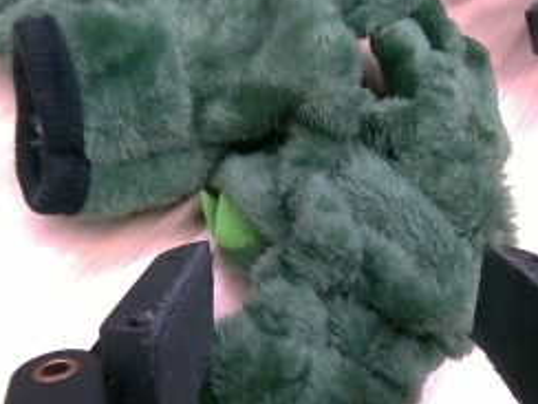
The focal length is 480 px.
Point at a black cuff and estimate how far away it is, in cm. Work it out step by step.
Position in the image: (51, 164)
Edges: (49, 16), (54, 212)
Size in pixels = √((54 − 49)² + (212 − 16)²) = 196 px
Physical size ≈ 5.4 cm
Distance = focal length × physical size / size in pixels = 480 × 5.4 / 196 = 13.2 cm
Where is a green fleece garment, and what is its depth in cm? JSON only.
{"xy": [353, 173], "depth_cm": 12.2}
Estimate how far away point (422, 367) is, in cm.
10.7
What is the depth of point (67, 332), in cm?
13.5
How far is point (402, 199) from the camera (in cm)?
12.0
